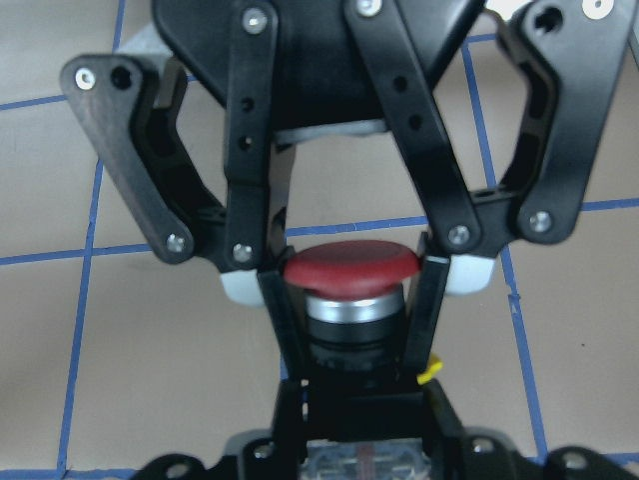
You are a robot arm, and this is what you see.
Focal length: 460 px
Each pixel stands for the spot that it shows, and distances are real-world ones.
measured distance the spot at pixel column 161, row 370 to the spot at pixel column 383, row 207: 300 millimetres.
d(the spot at pixel column 580, row 149, the spot at pixel column 281, row 453): 101 millimetres.
estimated depth of the spot at pixel column 383, row 207: 523 millimetres.
distance the spot at pixel column 492, row 341 to the spot at pixel column 122, row 403: 388 millimetres.
the spot at pixel column 122, row 403 depth estimate: 485 millimetres.
the spot at pixel column 281, row 453 depth from viewpoint: 113 millimetres.
